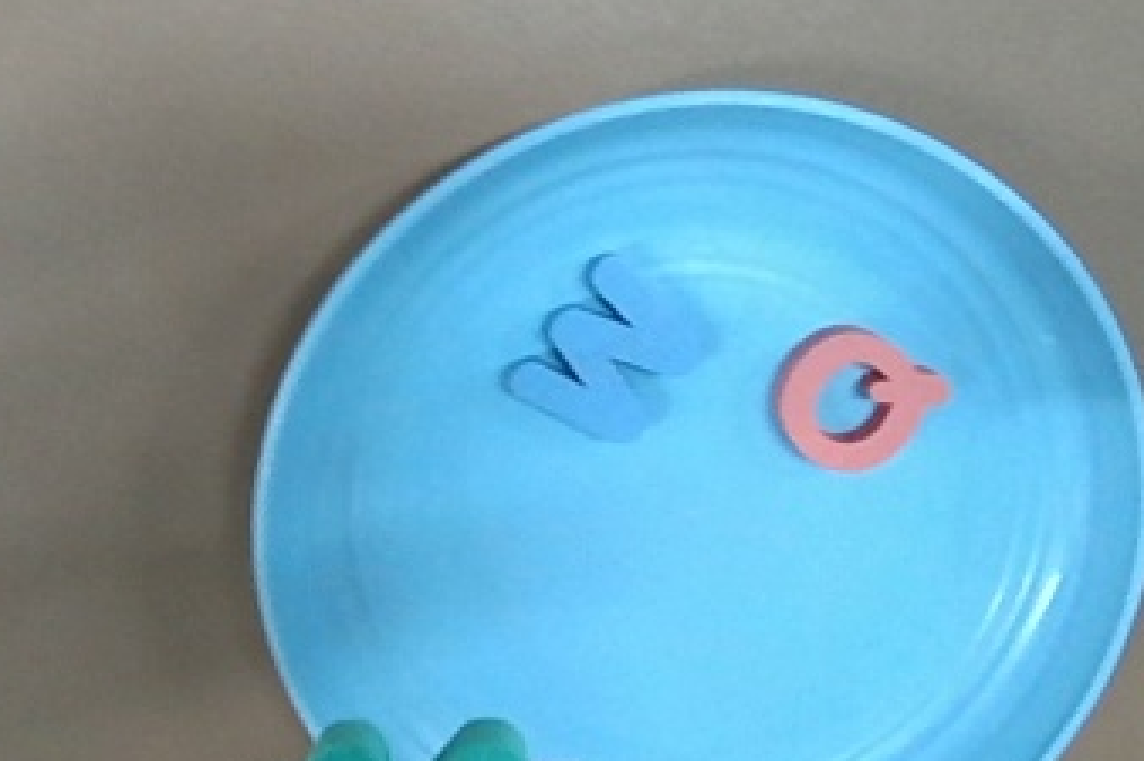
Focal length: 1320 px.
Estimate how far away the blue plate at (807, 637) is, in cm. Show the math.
Physical size ≈ 19.4 cm
Edge pixels: (339, 284), (1101, 689)
Size in pixels = √((1101 − 339)² + (689 − 284)²) = 863 px
Depth = focal length × physical size ÷ size in pixels = 1320 × 19.4 ÷ 863 = 29.7 cm
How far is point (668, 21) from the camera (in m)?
0.284
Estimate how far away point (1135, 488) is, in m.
0.284
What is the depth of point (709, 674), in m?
0.316
